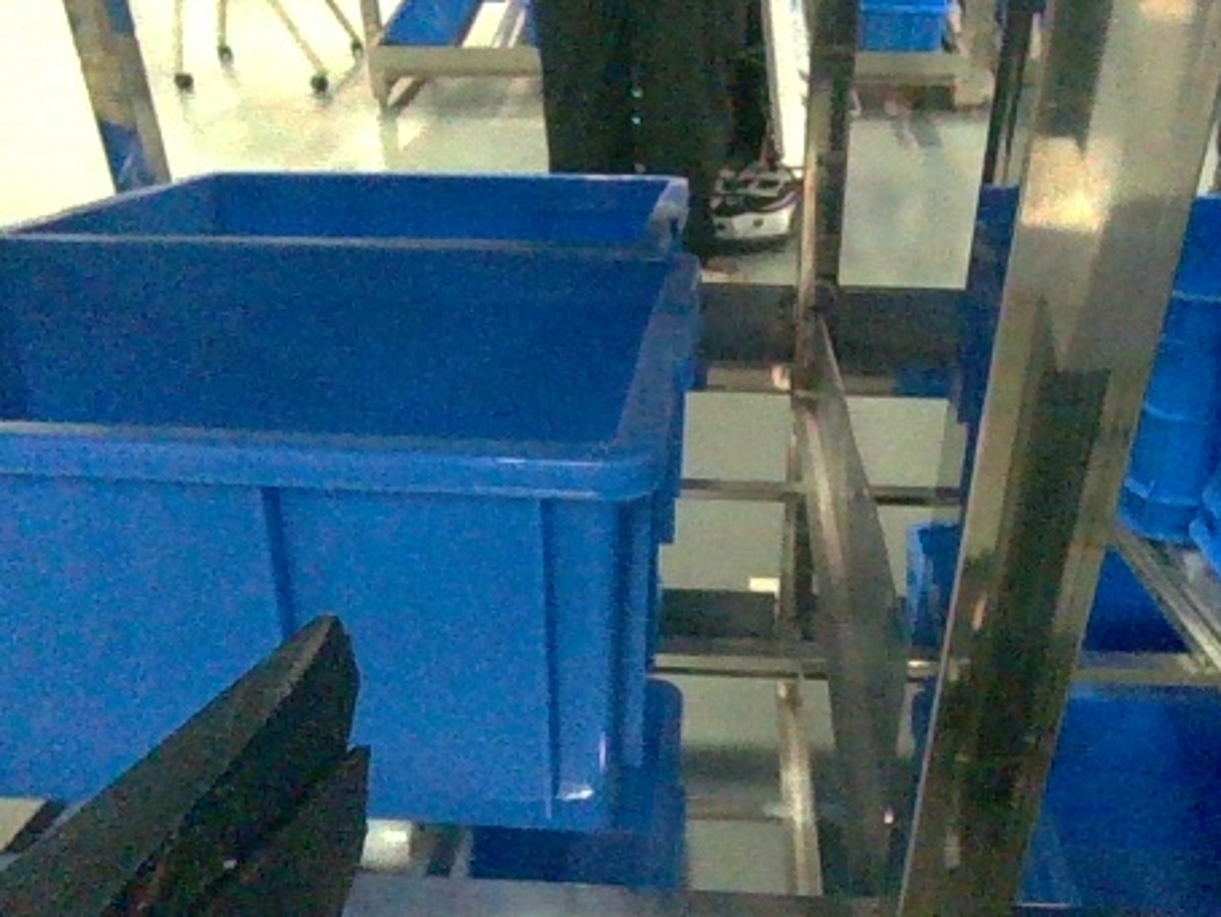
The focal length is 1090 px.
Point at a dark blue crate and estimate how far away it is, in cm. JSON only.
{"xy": [512, 194], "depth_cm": 101.3}
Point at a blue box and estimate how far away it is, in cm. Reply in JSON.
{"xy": [194, 506], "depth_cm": 38.7}
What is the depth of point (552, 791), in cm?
43.5
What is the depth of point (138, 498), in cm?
38.7
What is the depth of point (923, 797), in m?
0.335
